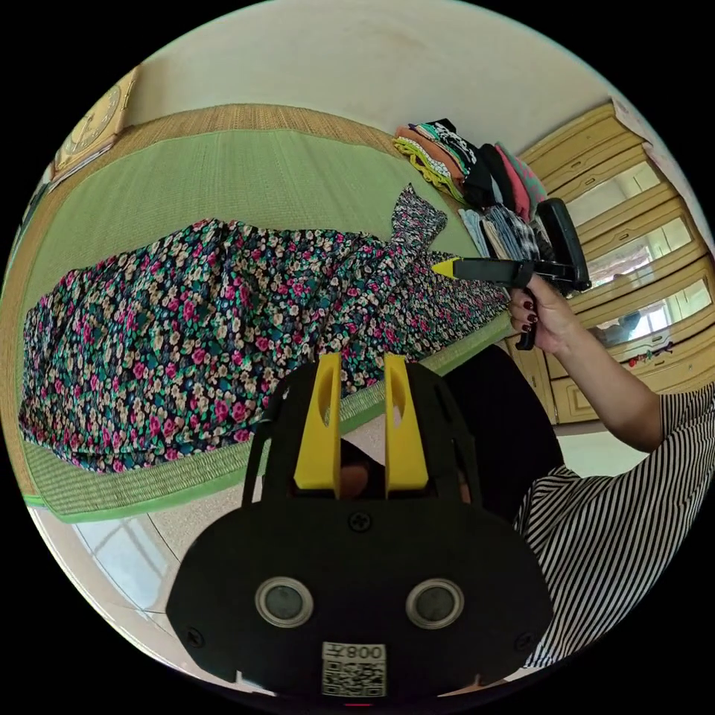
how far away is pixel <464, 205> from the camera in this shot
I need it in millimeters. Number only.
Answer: 819
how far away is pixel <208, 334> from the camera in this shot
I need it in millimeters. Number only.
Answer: 248
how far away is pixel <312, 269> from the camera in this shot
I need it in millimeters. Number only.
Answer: 329
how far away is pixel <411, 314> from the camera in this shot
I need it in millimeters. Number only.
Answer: 419
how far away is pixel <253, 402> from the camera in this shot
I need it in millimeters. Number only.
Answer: 255
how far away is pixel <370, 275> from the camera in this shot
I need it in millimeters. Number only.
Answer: 381
